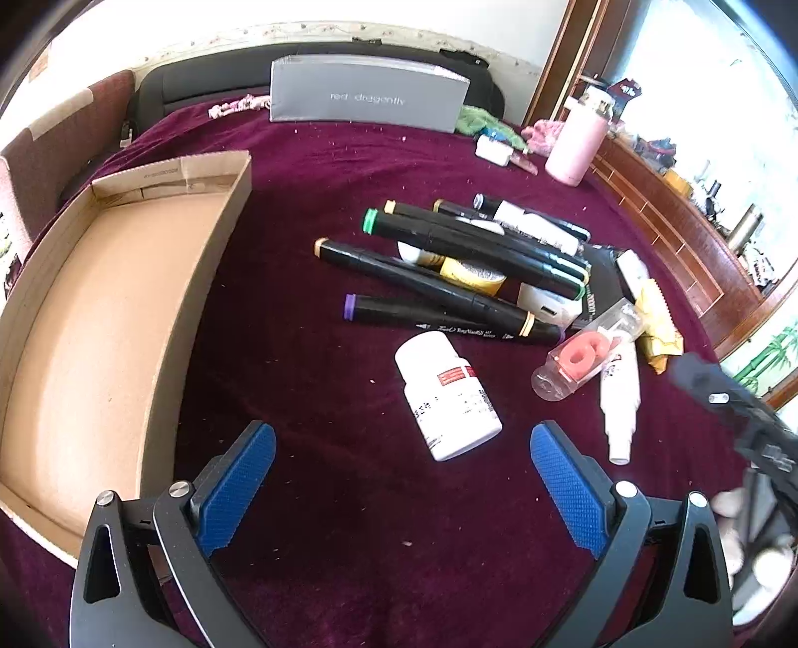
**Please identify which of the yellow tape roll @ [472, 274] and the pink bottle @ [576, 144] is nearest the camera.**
yellow tape roll

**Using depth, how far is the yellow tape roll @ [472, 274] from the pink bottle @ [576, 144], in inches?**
15

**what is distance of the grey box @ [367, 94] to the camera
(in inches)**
13

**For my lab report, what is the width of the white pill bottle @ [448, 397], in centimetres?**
3

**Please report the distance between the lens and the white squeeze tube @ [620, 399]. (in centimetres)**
15

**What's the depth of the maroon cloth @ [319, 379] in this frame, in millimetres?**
148

